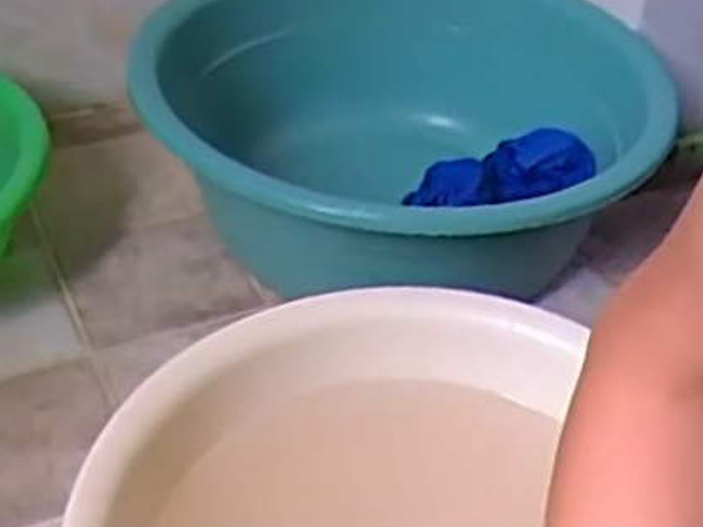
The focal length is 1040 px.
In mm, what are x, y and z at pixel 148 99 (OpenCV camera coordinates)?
(-163, -132, 848)

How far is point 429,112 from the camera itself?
3.629ft

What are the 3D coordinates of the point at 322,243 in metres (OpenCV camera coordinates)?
(-0.022, -0.015, 0.788)

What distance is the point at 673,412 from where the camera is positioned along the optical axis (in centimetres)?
37.0

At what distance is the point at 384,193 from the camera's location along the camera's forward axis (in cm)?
109.5

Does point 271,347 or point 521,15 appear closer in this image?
point 271,347

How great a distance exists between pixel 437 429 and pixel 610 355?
1.088 feet

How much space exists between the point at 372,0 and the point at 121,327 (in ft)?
1.353

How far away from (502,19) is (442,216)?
445 mm

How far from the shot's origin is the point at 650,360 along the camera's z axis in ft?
1.208

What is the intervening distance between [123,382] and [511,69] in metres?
0.541

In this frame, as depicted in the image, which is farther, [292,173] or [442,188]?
[292,173]

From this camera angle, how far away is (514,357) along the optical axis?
0.722 meters

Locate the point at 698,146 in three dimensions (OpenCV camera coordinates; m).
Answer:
(0.364, -0.123, 1.061)

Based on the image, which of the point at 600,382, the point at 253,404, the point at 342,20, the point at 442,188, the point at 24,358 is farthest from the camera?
the point at 342,20

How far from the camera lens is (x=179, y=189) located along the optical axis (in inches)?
41.71

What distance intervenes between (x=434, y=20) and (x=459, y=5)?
34 mm

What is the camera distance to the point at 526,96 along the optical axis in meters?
1.117

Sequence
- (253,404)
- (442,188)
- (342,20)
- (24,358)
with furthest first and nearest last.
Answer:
1. (342,20)
2. (442,188)
3. (24,358)
4. (253,404)

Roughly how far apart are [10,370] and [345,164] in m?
0.420

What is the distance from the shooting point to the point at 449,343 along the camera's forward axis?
2.354ft

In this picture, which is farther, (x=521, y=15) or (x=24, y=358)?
(x=521, y=15)

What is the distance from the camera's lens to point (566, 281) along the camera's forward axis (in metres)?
0.929
